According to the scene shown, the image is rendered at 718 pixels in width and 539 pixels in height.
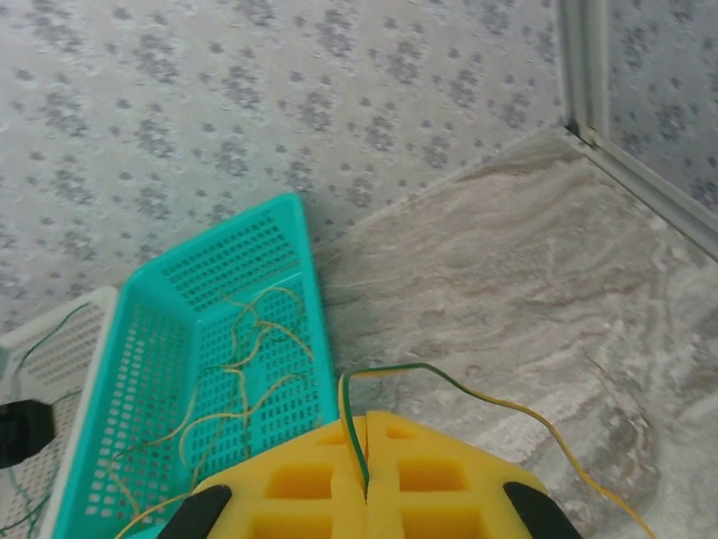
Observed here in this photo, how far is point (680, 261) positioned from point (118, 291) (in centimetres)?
65.5

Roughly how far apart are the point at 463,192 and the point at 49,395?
0.66m

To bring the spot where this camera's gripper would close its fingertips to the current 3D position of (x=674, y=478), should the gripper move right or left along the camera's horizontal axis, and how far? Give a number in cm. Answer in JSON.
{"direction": "right", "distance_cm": 21.5}

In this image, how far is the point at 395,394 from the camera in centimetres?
42.7

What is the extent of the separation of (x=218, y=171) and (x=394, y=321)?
0.917 ft

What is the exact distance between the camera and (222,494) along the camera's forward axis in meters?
0.06

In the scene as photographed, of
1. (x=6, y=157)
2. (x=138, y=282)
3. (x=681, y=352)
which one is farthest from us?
(x=138, y=282)

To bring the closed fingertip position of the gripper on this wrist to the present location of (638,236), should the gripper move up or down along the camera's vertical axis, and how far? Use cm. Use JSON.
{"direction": "up", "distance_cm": 6.8}

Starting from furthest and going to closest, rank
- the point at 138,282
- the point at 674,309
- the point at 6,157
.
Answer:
the point at 138,282
the point at 6,157
the point at 674,309

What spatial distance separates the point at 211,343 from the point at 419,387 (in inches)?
11.68

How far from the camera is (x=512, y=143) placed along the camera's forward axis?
0.59 m

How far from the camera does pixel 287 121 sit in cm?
51.2

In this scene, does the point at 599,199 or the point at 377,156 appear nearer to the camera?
the point at 599,199

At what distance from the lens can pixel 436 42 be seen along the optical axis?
492mm

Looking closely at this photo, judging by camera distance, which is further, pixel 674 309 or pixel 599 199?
pixel 599 199

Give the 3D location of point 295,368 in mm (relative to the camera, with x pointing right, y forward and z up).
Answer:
(-73, 491, -111)

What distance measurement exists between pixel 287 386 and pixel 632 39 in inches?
20.42

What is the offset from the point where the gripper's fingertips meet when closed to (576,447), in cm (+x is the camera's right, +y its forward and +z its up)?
(16.5, 24.1, -10.1)

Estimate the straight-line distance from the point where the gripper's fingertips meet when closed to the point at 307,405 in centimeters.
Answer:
37.9

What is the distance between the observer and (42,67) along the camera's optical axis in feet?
1.39

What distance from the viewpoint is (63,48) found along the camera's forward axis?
1.364 feet

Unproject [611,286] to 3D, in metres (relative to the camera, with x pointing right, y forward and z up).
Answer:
(0.233, 0.403, -0.016)

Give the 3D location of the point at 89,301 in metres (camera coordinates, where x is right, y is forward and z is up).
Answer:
(-0.364, 0.582, -0.042)

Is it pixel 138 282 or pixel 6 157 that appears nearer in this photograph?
pixel 6 157

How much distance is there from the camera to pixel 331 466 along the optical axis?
0.07m

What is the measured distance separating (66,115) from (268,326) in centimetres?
31.6

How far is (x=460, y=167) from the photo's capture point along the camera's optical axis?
0.61 metres
